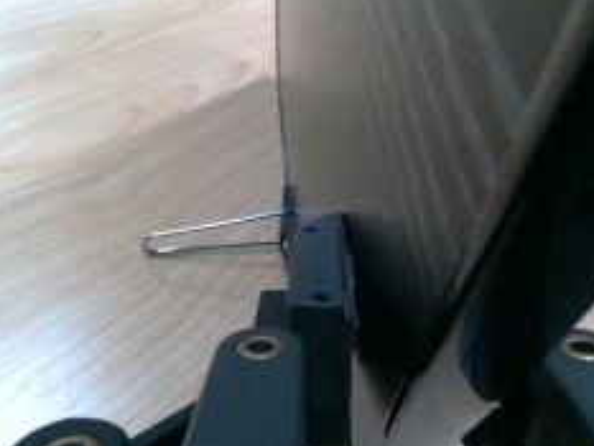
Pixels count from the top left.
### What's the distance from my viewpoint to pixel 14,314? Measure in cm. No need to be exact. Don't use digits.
twenty-three centimetres

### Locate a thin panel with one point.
391,113

